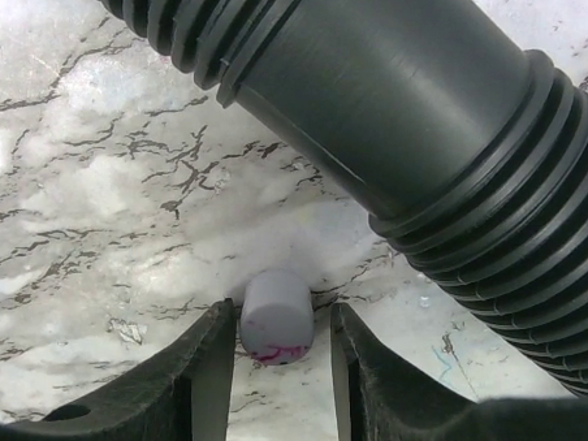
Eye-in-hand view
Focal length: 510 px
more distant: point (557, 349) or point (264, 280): Point (264, 280).
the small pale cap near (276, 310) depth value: 0.133 m.
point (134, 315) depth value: 0.153 m.
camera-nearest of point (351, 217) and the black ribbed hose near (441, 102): The black ribbed hose near (441, 102).
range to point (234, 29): 0.081 m.
